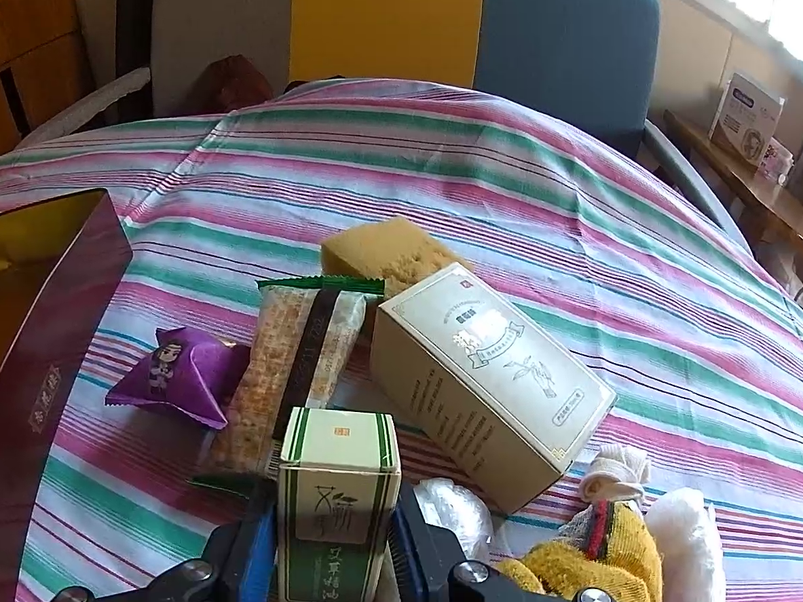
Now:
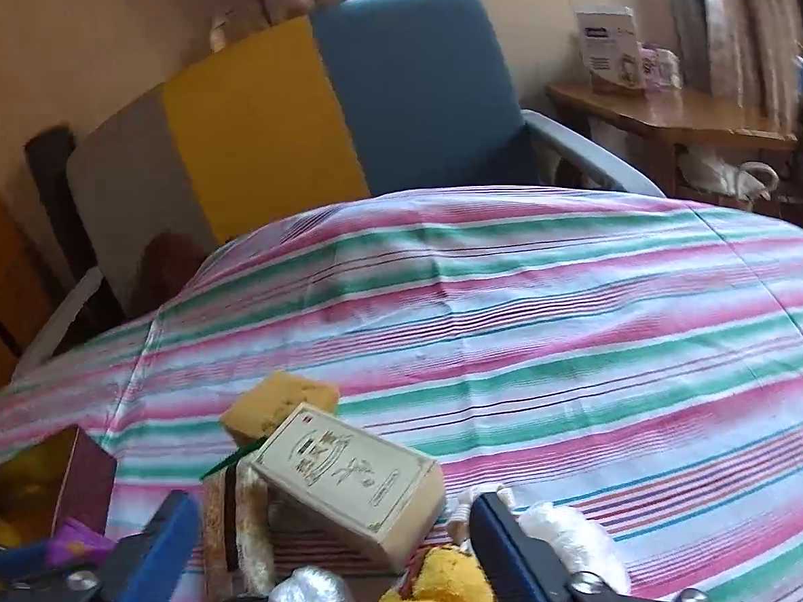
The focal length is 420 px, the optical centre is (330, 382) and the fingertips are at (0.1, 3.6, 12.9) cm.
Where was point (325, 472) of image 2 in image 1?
[495, 358]
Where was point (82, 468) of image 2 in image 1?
[90, 246]
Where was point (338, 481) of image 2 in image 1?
[513, 377]
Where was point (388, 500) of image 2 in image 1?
[572, 424]
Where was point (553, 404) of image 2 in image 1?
[668, 393]
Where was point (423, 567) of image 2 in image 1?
[613, 524]
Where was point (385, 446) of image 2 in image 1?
[563, 357]
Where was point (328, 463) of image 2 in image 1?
[498, 349]
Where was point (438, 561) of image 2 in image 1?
[629, 522]
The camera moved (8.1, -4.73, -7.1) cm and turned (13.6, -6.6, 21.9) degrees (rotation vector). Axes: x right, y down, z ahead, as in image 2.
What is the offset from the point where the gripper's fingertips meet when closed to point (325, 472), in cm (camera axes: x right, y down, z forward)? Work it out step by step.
Match in image 1: (495, 358)
Lens distortion: small
Corrected for the turn = (495, 358) rotated by (-13.6, 6.6, -21.9) degrees = (549, 385)
Parallax in x = 549 - 325 = 224 px
Pixels from centre = 549 - 330 = 219 px
Depth = (focal length · move right - pixels from centre · move ahead) / parallax = (420 · 8.1 - 219 · (-7.1)) / 224 = (3402 - (-1554.9)) / 224 = 4956.9 / 224 = 22.1 cm
Right of the camera = (x - centre x) · depth / focal length = (325 - 330) · 22.1 / 420 = -0.3 cm
Down from the camera = (y - centre y) · depth / focal length = (472 - 382) · 22.1 / 420 = 4.7 cm
Offset = (right, down, depth) - fingertips = (-0.3, 4.7, 22.1) - (0.1, 3.6, 12.9) = (-0.4, 1.1, 9.2) cm
If I closed now, would that point be between the fingertips? no
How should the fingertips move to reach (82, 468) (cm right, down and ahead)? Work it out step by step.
Match in image 1: (90, 246)
Lens distortion: too large to triangulate
Estimated depth ≈ 29.5 cm
Right of the camera ≈ -20.3 cm
Down from the camera ≈ 7.1 cm
Offset = (right, down, depth) - fingertips = (-20.3, 7.1, 29.5) - (0.1, 3.6, 12.9) = (-20.4, 3.5, 16.6) cm
If I closed now, would that point be between the fingertips? no
